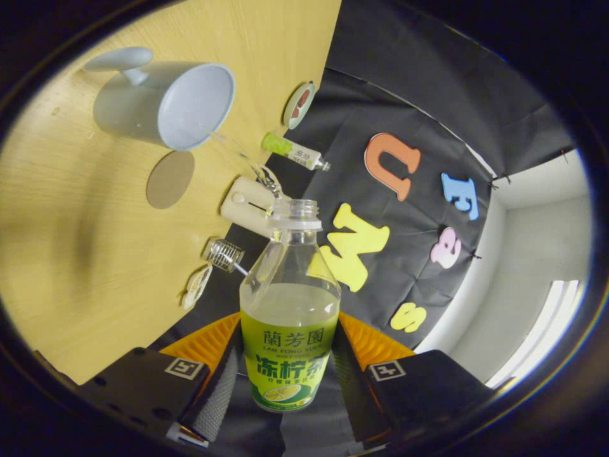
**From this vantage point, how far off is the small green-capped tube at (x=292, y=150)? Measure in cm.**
53.7

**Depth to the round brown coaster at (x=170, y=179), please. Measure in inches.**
11.1

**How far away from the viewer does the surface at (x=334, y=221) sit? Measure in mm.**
840

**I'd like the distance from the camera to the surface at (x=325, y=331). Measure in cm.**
10.2

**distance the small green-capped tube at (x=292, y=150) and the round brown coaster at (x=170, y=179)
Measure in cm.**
35.5

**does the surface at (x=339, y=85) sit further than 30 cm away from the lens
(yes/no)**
Yes

